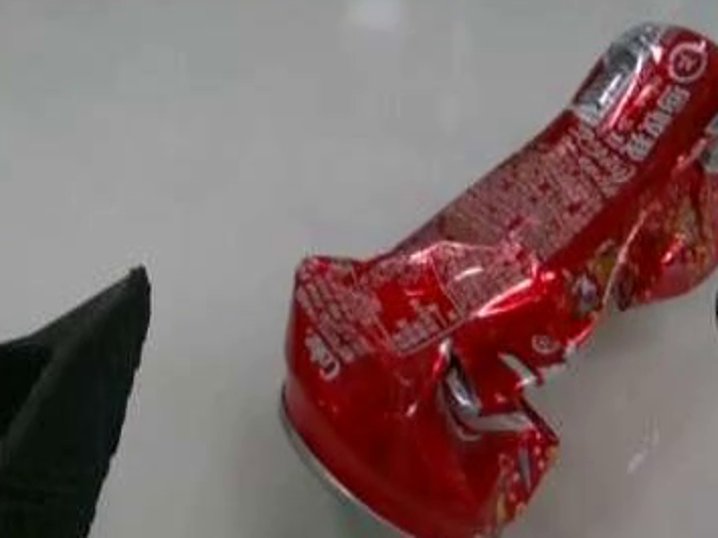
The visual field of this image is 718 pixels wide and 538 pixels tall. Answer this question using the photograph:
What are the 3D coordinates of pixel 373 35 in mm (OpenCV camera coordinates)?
(6, -78, 292)

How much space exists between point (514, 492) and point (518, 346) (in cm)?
2.1

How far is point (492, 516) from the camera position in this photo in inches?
4.72

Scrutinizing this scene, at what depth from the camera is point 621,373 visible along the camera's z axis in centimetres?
17.9

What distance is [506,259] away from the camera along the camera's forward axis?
13.2 centimetres

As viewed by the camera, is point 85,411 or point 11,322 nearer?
point 85,411

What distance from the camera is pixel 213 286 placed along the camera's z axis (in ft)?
0.67

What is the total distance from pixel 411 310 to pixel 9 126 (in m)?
0.21

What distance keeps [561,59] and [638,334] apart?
0.12 meters

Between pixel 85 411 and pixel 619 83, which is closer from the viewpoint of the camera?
pixel 85 411

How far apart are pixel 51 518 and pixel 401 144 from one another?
0.18 metres

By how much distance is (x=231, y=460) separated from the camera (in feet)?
0.55

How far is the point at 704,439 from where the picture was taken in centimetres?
16.6

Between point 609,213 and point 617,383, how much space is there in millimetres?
54

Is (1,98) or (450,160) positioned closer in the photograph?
(450,160)

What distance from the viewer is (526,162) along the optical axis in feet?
0.49

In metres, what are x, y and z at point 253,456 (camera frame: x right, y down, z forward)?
(-0.027, 0.036, 0.169)

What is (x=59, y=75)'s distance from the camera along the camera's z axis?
283 millimetres

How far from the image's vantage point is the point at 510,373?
12.6 centimetres

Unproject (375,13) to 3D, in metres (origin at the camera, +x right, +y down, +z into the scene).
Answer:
(0.008, -0.089, 0.303)

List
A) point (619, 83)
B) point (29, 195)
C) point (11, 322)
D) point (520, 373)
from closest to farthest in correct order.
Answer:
point (520, 373) < point (619, 83) < point (11, 322) < point (29, 195)

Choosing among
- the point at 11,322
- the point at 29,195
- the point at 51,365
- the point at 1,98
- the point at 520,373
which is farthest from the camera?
the point at 1,98

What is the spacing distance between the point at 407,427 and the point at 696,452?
92mm
